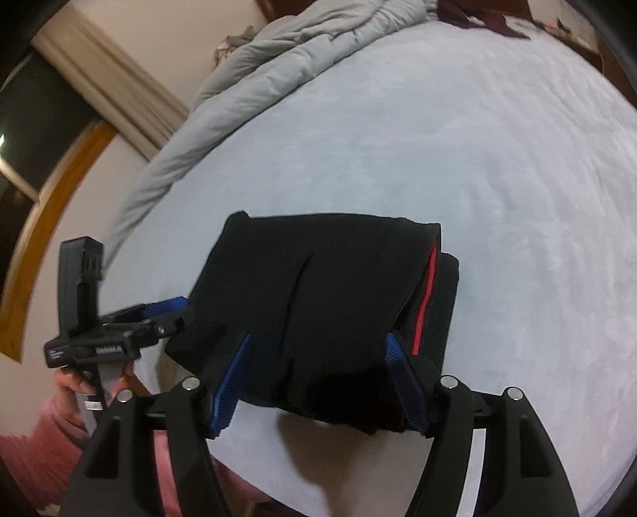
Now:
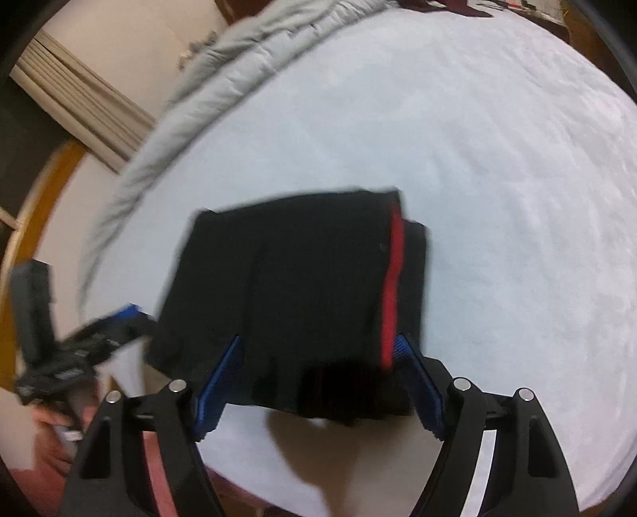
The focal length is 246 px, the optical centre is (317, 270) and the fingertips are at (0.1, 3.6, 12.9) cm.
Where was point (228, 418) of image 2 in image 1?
[246, 417]
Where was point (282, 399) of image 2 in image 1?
[297, 402]
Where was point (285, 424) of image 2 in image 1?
[296, 426]
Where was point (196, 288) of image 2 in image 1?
[229, 292]
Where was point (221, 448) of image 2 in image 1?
[236, 445]
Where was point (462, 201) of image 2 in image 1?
[490, 236]
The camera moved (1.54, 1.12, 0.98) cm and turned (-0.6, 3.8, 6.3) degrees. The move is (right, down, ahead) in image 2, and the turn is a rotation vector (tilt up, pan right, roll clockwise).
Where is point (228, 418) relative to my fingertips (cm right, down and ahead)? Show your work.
Same point in image 1: (246, 417)
Lens distortion: too large to triangulate
Depth by eye ≈ 20.7 cm
Right of the camera ≈ -9.2 cm
Down from the camera ≈ 15.2 cm
Offset = (right, down, depth) - fingertips = (-9.2, 15.2, 20.7) - (0.1, 3.6, 12.9) = (-9.3, 11.6, 7.8) cm
Would the fingertips close on that exact spot? no
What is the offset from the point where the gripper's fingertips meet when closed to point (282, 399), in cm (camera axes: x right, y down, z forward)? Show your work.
Same point in image 1: (297, 402)
Lens distortion: too large to triangulate
Depth by eye ≈ 14.3 cm
Right of the camera ≈ -2.3 cm
Down from the camera ≈ 8.4 cm
Offset = (right, down, depth) - fingertips = (-2.3, 8.4, 14.3) - (0.1, 3.6, 12.9) = (-2.4, 4.8, 1.4) cm
Would the fingertips close on that exact spot? no
